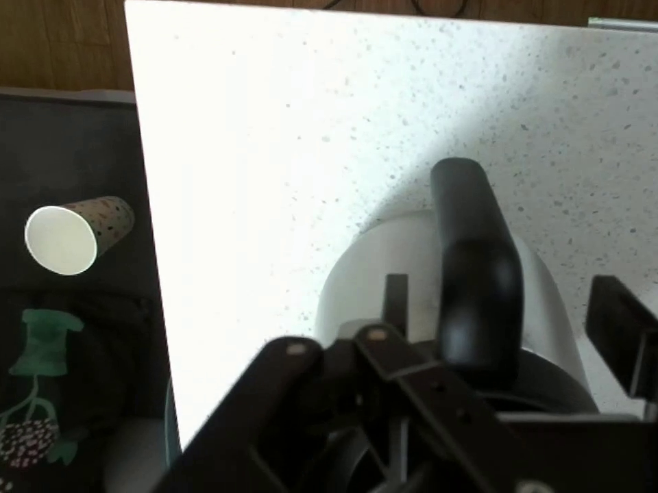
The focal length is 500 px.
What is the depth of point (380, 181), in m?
0.312
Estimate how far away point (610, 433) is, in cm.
9.2
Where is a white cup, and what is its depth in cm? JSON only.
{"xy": [73, 230], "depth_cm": 61.5}
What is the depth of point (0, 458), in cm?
62.6
